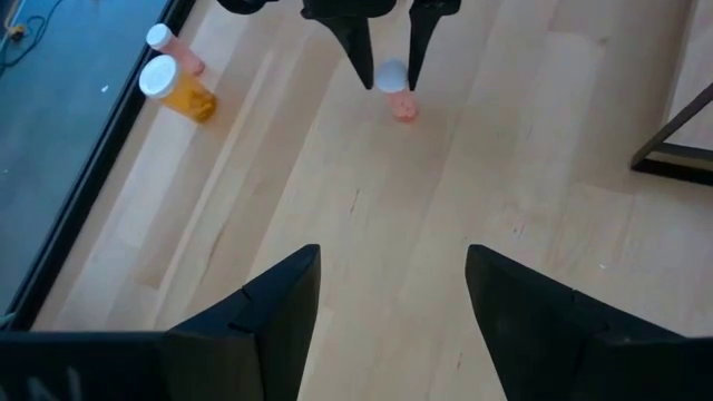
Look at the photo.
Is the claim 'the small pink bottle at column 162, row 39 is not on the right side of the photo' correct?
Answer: Yes
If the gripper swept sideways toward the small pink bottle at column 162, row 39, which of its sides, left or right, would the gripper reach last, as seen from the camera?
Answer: Left
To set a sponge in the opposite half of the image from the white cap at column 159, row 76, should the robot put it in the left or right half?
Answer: Right
